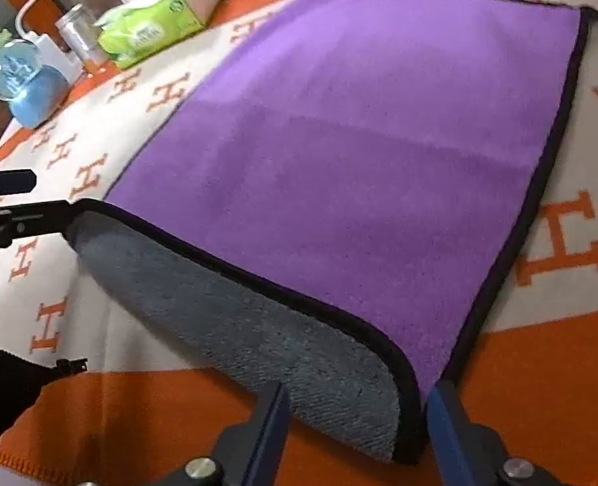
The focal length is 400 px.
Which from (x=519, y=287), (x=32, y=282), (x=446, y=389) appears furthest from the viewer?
(x=32, y=282)

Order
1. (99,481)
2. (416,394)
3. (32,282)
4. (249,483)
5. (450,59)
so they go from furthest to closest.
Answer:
(32,282) > (450,59) > (99,481) > (416,394) > (249,483)

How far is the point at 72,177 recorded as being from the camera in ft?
1.213

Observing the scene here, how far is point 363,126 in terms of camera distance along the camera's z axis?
230 millimetres

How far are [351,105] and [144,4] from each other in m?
0.341

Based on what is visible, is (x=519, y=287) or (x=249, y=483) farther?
(x=519, y=287)

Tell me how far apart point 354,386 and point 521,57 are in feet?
0.755

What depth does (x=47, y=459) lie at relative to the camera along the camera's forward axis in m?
0.212

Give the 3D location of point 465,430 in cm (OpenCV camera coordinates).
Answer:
(3.9, 4.5, 8.2)

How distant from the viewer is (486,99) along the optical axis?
8.16 inches

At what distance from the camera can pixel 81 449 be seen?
20.4cm

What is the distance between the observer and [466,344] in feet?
0.485

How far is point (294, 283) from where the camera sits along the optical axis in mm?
192

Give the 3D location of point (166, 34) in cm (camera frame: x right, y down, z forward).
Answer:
(-16.7, -25.3, 41.9)

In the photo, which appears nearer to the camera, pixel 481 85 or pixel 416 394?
pixel 416 394

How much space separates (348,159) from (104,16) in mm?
443

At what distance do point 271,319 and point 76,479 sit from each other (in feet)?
0.583

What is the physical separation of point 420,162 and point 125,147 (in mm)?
275

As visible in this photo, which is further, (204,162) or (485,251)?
(204,162)

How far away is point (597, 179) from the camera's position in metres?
0.162

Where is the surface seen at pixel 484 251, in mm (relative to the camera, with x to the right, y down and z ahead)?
(82, 3, 164)

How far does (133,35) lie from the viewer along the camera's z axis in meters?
0.413

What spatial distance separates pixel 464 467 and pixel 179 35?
0.499 m
